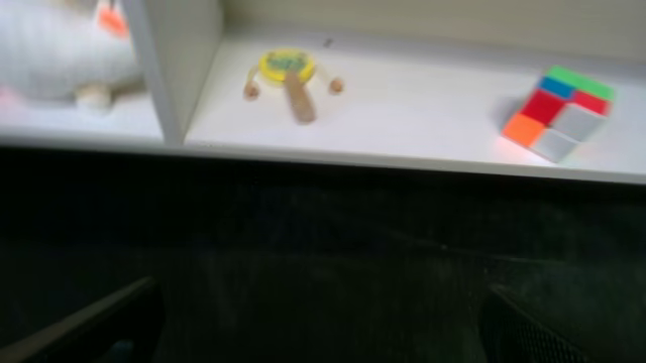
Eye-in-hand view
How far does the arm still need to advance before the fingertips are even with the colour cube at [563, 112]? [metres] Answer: around 0.172 m
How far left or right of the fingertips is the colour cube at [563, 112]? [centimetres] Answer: right by 17.8 cm
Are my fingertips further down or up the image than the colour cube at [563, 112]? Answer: down
